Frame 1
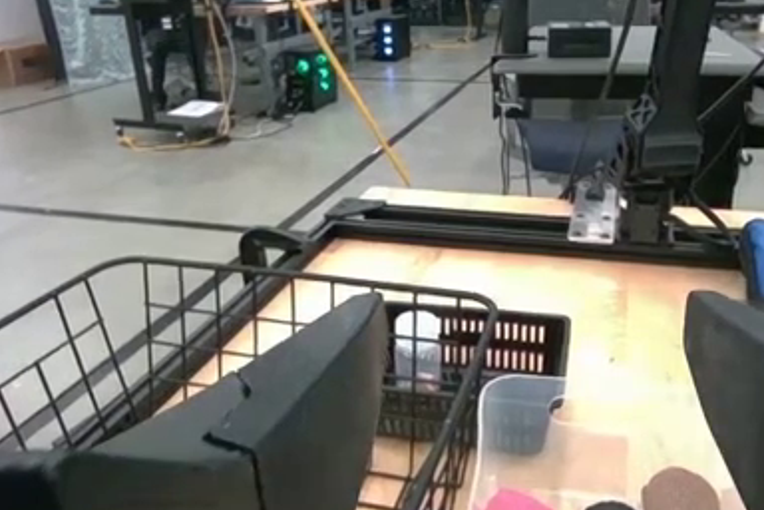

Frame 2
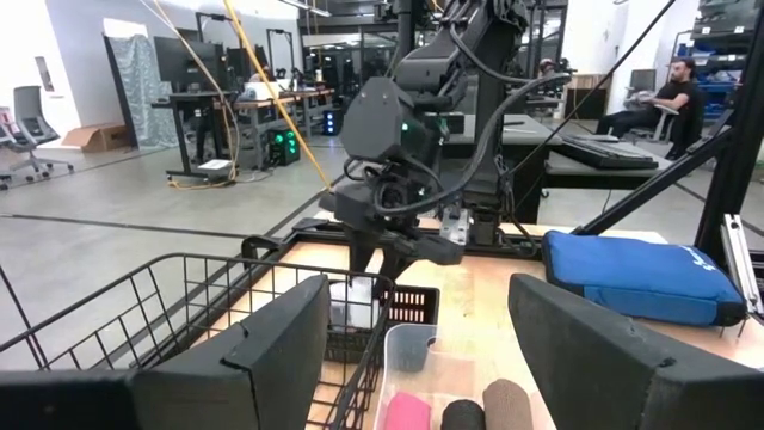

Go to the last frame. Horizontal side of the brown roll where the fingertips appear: left
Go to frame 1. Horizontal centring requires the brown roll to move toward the left.
